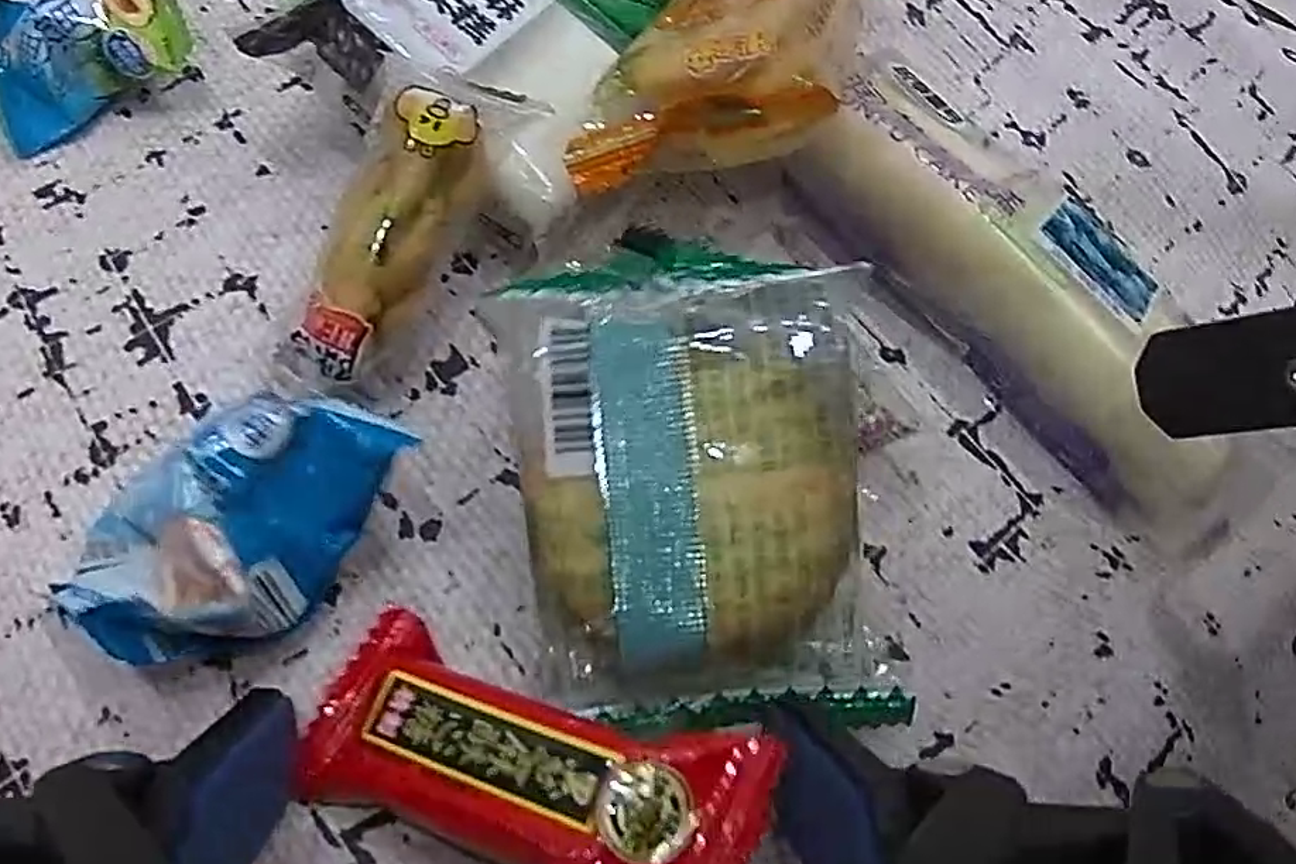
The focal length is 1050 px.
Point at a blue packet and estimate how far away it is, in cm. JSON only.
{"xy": [233, 540], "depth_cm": 14.5}
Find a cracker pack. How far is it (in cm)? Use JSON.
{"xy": [685, 497], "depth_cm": 14.7}
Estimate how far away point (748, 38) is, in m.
0.175
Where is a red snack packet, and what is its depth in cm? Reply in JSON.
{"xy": [544, 794], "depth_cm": 13.8}
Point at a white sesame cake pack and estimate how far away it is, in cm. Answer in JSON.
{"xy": [459, 17], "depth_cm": 18.6}
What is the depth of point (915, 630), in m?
0.170
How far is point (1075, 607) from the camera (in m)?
0.170
